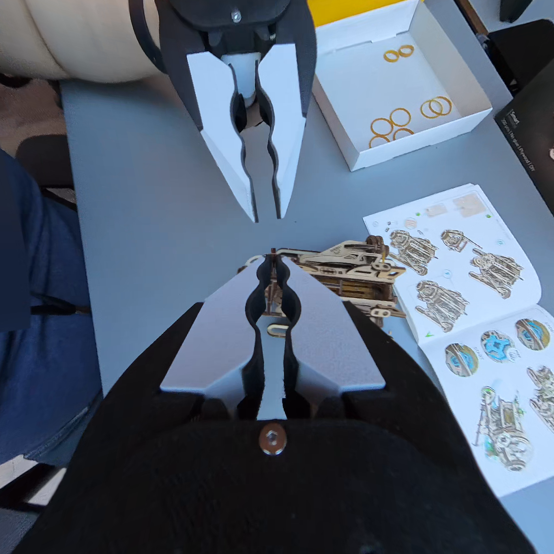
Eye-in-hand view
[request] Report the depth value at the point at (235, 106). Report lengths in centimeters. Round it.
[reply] The depth is 15 centimeters.
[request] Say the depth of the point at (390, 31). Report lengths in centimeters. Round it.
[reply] About 33 centimeters.
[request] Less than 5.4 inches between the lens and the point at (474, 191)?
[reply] No
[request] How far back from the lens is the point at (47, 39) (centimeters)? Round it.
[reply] I'd estimate 25 centimeters.
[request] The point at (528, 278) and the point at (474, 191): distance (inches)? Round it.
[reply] They're about 4 inches apart.
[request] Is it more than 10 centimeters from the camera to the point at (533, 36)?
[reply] Yes
